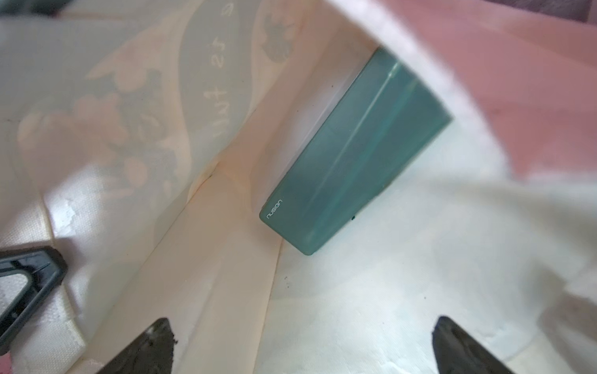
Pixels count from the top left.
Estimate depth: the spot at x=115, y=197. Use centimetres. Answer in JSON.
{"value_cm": 15.7}

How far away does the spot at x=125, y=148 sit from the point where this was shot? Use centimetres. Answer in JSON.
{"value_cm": 15.7}

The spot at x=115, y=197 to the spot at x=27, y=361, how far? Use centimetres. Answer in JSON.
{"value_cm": 8.8}

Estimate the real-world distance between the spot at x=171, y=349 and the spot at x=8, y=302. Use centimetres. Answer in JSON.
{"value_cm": 10.7}

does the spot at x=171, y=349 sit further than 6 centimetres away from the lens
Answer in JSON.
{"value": true}

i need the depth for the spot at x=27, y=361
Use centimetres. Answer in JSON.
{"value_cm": 13.9}

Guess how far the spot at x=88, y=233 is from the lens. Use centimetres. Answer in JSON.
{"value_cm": 14.8}

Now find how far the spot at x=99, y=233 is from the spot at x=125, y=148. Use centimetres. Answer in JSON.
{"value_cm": 4.8}

